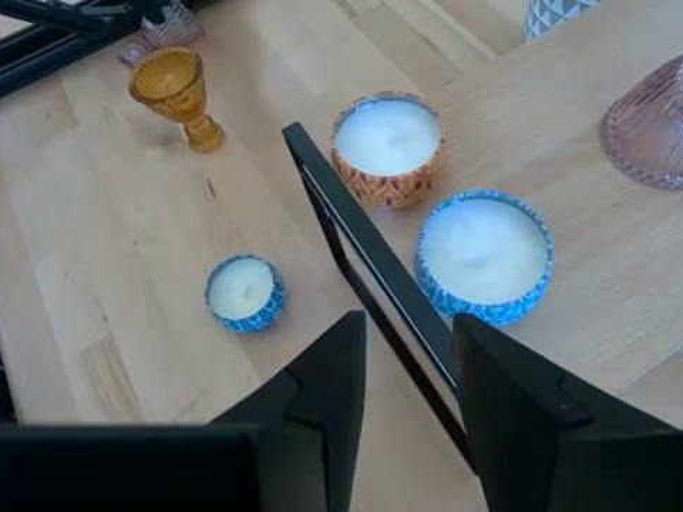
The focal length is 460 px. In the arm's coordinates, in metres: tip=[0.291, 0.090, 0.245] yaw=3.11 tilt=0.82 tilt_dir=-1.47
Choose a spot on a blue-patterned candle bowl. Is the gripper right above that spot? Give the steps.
Blue-patterned candle bowl: at (504, 312)
Where the gripper would land: (433, 431)
Offset right in the picture: about 0.035 m
Offset up in the picture: about 0.033 m
Picture right, in the arm's axes = (cos(yaw), sin(yaw)) = (cos(3.11), sin(3.11)) = (-1.000, 0.032)
Picture up, in the arm's axes = (-sin(yaw), cos(yaw)) = (-0.032, -1.000)
Move = offset right * picture right + offset up * picture up = 0.035 * (-1.000, 0.032) + 0.033 * (-0.032, -1.000) = (-0.036, -0.032) m
New position = tip + move = (0.291, 0.090) + (-0.036, -0.032) = (0.255, 0.058) m
Length of the move = sqrt((-0.036)^2 + (-0.032)^2) = 0.048 m
Lined up (within 0.02 m)? 0.048 >= 0.02, so no
